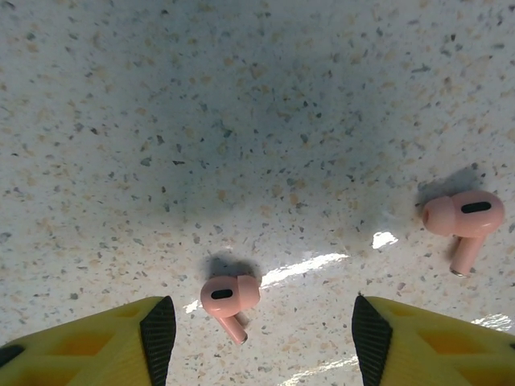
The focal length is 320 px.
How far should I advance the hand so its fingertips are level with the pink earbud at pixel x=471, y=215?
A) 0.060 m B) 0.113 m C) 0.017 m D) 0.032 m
C
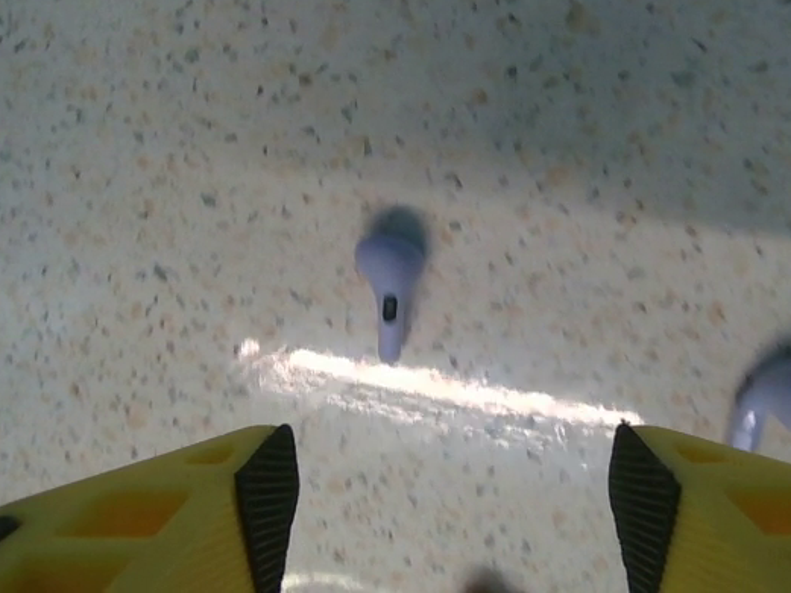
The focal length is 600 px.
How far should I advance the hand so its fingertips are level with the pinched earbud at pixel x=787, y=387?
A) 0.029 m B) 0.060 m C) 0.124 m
A
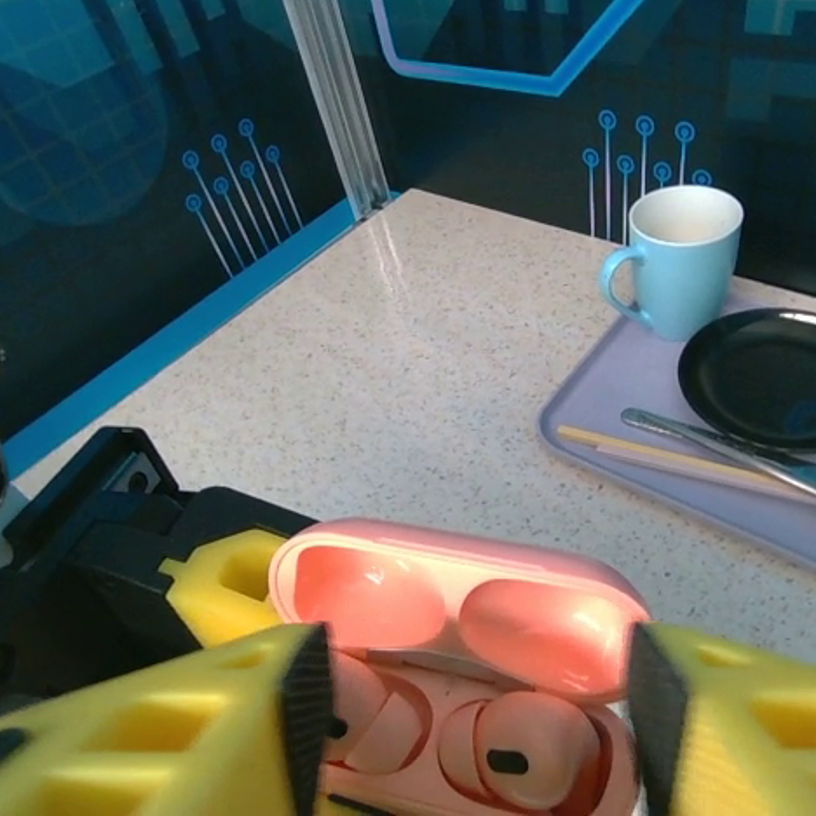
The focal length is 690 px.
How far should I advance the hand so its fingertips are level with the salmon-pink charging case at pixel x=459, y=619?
0.009 m
